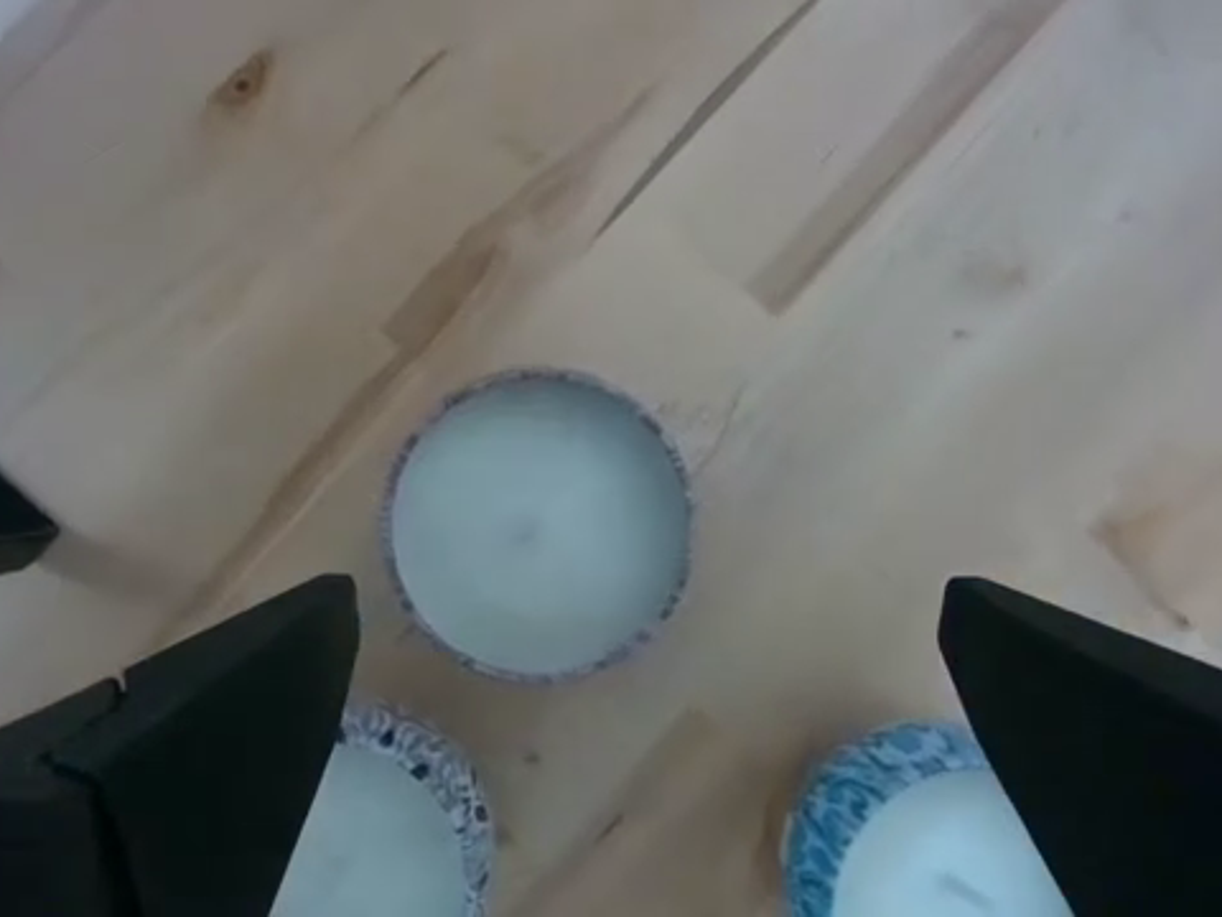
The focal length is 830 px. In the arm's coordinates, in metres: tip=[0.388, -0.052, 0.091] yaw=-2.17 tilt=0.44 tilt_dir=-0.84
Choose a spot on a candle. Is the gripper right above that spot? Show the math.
Candle: at (540, 505)
Spot straight below the gripper: (603, 584)
Offset right in the image: about -0.012 m
Offset up in the image: about 0.015 m
Image right, in the arm's axes = (cos(yaw), sin(yaw)) = (cos(-2.17), sin(-2.17)) = (-0.564, -0.826)
Image up, in the arm's axes = (-sin(yaw), cos(yaw)) = (0.826, -0.564)
Move = offset right * image right + offset up * image up = -0.012 * (-0.564, -0.826) + 0.015 * (0.826, -0.564) = (0.019, 0.001) m
Target = tip + move = (0.388, -0.052) + (0.019, 0.001) = (0.407, -0.051) m
Distance to move = sqrt(0.019^2 + 0.001^2) = 0.019 m
Lined up (within 0.02 m)? 0.019 < 0.02, so yes
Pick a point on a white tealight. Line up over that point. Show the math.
White tealight: at (943, 862)
Spot straight below the gripper: (603, 584)
Offset right in the image: about 0.067 m
Offset up in the image: about -0.055 m
Image right, in the arm's axes = (cos(yaw), sin(yaw)) = (cos(-2.17), sin(-2.17)) = (-0.564, -0.826)
Image up, in the arm's axes = (-sin(yaw), cos(yaw)) = (0.826, -0.564)
Move = offset right * image right + offset up * image up = 0.067 * (-0.564, -0.826) + (-0.055) * (0.826, -0.564) = (-0.083, -0.024) m
Target = tip + move = (0.388, -0.052) + (-0.083, -0.024) = (0.305, -0.076) m
Distance to move = sqrt((-0.083)^2 + (-0.024)^2) = 0.086 m
Lined up to begin with (within 0.02 m)? 0.086 >= 0.02, so no
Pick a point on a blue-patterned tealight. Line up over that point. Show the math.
Blue-patterned tealight: at (395, 849)
Spot straight below the gripper: (603, 584)
Offset right in the image: about -0.039 m
Offset up in the image: about -0.050 m
Image right, in the arm's axes = (cos(yaw), sin(yaw)) = (cos(-2.17), sin(-2.17)) = (-0.564, -0.826)
Image up, in the arm's axes = (-sin(yaw), cos(yaw)) = (0.826, -0.564)
Move = offset right * image right + offset up * image up = -0.039 * (-0.564, -0.826) + (-0.050) * (0.826, -0.564) = (-0.019, 0.060) m
Target = tip + move = (0.388, -0.052) + (-0.019, 0.060) = (0.369, 0.008) m
Distance to move = sqrt((-0.019)^2 + 0.060^2) = 0.063 m
Lined up to begin with (within 0.02 m)? 0.063 >= 0.02, so no
